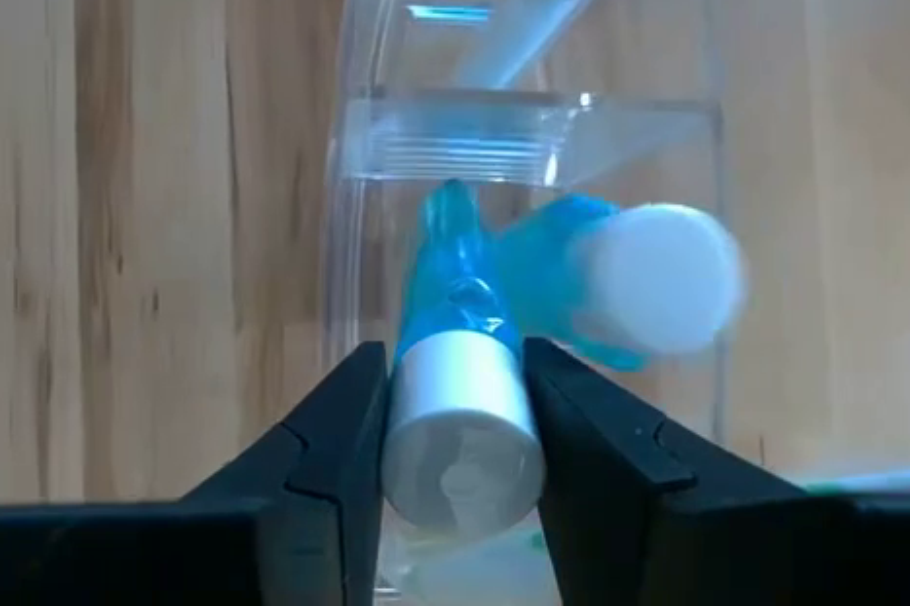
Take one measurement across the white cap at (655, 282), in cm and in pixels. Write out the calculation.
Physical size ≈ 2.0 cm
Endpoints: (655, 205), (655, 353)
Apparent size = 353 - 205 = 148 px
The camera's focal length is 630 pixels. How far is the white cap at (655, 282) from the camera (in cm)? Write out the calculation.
Distance from the camera = focal length × physical size / apparent size = 630 × 2.0 / 148 = 8.5 cm
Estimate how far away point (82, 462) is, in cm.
17.2
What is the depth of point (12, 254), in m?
0.175
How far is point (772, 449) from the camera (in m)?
0.182
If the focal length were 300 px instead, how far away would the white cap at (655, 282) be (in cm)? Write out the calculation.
Distance from the camera = focal length × physical size / apparent size = 300 × 2.0 / 148 = 4.1 cm
